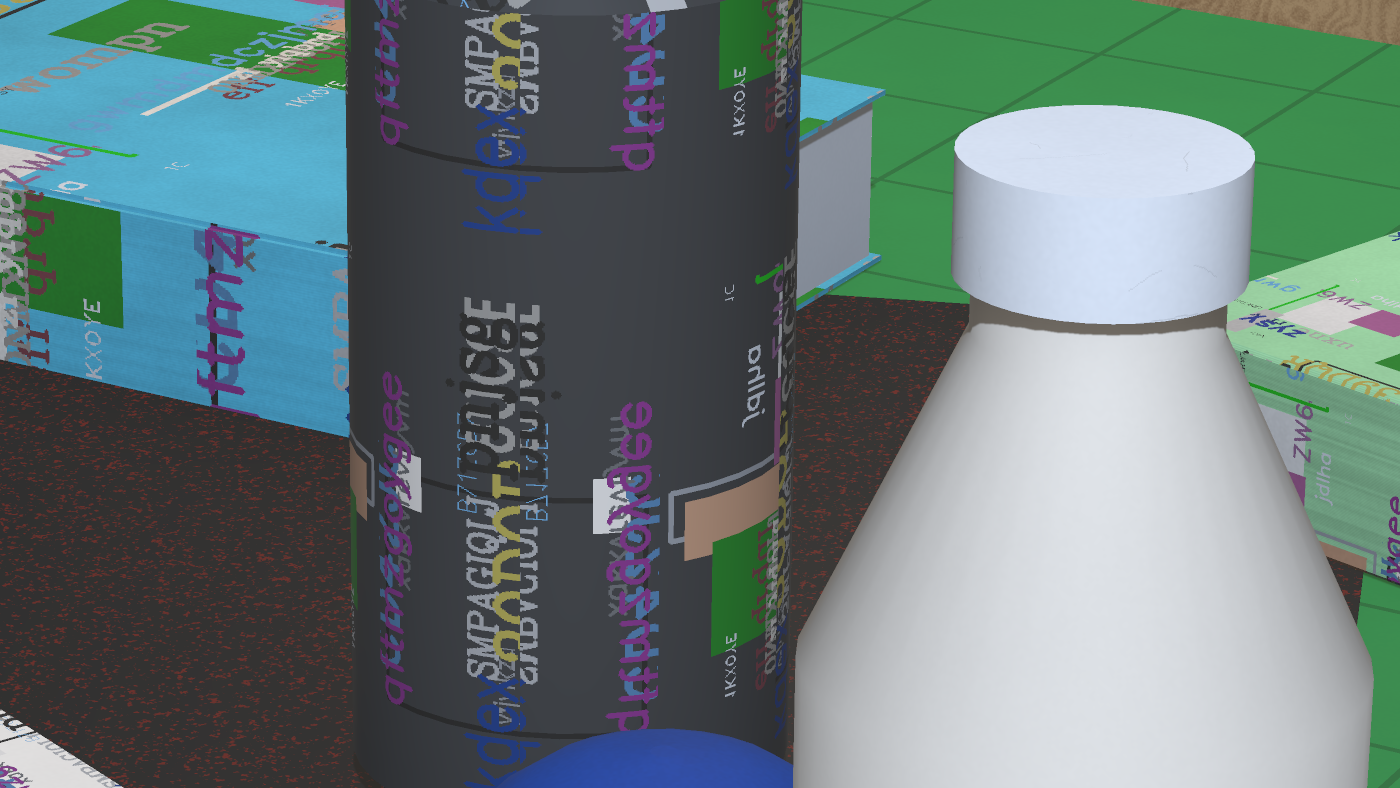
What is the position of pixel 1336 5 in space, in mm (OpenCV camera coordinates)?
(154, -94, 1301)

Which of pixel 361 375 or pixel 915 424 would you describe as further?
pixel 361 375

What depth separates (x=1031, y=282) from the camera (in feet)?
1.727

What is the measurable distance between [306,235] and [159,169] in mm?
47

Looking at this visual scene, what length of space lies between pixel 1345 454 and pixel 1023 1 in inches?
13.31

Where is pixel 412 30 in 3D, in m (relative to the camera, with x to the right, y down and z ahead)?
(-0.041, -0.051, 0.757)

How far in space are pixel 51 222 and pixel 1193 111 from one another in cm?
28.2

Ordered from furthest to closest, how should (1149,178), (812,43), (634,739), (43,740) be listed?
(812,43)
(43,740)
(634,739)
(1149,178)

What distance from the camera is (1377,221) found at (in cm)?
107.9

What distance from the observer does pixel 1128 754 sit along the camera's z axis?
0.527 metres

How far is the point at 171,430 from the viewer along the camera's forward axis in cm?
96.0

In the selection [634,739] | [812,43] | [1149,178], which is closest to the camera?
[1149,178]

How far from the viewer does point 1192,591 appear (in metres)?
0.530

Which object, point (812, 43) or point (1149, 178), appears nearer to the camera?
point (1149, 178)

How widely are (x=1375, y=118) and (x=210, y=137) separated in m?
0.273

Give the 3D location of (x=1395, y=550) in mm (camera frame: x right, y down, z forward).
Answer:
(116, 26, 897)

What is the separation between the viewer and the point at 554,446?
0.771m

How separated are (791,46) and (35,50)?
317 millimetres

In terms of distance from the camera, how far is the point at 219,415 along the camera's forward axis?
96.7cm

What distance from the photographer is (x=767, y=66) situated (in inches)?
30.18

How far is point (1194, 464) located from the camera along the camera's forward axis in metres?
0.531

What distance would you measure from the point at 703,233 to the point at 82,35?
328 millimetres

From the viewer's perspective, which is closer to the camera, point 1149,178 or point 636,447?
point 1149,178
